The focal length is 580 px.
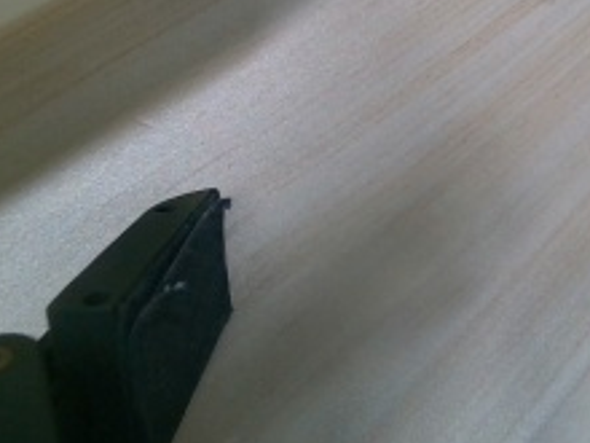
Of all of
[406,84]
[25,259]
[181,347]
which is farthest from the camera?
[406,84]

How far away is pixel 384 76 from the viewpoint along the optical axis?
12.1 cm

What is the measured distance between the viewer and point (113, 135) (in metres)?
0.108

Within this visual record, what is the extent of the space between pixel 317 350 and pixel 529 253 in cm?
5.1

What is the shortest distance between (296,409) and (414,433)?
24 millimetres

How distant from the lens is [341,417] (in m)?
0.109

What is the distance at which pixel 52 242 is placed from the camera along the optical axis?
0.103m

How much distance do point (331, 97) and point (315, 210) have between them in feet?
0.078

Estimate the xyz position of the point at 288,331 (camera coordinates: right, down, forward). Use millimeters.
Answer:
(-1, 20, 109)

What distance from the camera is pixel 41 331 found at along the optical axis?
101mm

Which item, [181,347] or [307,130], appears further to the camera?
[307,130]

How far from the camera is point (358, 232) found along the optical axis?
0.115 meters

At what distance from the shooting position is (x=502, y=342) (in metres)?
0.118

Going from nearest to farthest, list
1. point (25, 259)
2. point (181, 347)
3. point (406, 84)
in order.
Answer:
point (181, 347) < point (25, 259) < point (406, 84)

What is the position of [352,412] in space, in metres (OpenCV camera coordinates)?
(0.011, 0.035, 0.109)

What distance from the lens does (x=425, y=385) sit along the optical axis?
113 millimetres

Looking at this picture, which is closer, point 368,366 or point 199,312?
point 199,312

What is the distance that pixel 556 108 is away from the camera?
0.427 ft

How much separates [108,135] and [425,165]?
62mm

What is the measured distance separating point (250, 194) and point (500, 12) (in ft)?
0.245

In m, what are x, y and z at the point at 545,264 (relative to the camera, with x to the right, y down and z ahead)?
(0.055, 0.010, 0.123)

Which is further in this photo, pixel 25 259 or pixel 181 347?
pixel 25 259

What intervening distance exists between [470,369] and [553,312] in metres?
0.024
